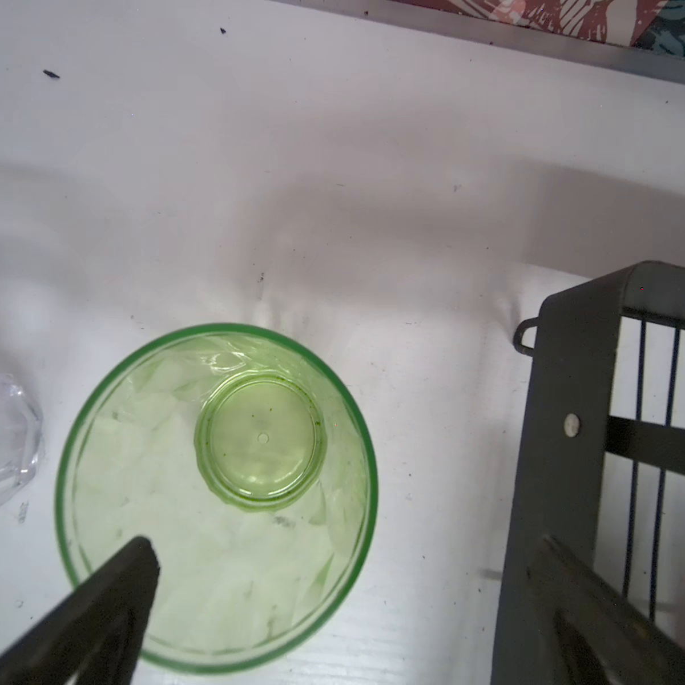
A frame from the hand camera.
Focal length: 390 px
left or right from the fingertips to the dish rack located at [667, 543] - right
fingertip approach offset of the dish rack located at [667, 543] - 66 millimeters
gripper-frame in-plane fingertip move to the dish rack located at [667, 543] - 167 millimeters right, then 88 millimeters down
